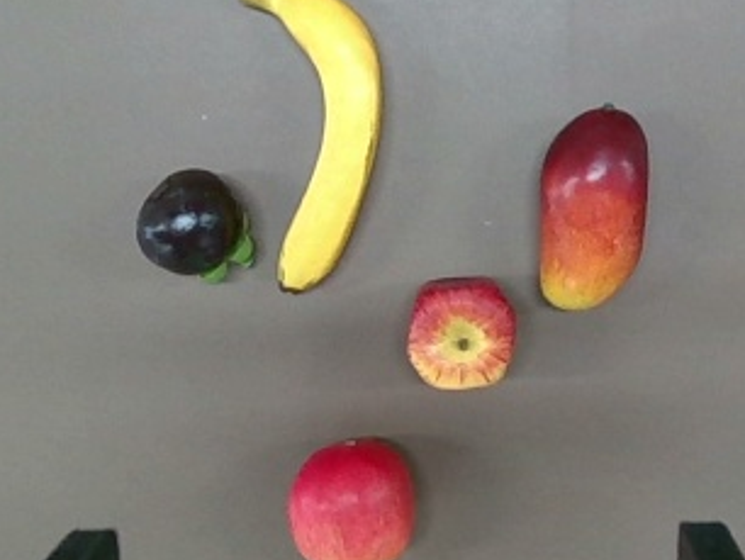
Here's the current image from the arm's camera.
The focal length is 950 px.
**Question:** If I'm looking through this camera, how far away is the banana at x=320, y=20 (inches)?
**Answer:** 21.8 in

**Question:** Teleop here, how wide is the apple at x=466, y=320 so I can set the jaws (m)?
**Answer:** 0.060 m

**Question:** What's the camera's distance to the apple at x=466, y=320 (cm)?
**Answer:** 54.1 cm

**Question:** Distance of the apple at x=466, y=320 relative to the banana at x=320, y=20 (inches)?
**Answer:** 7.6 in

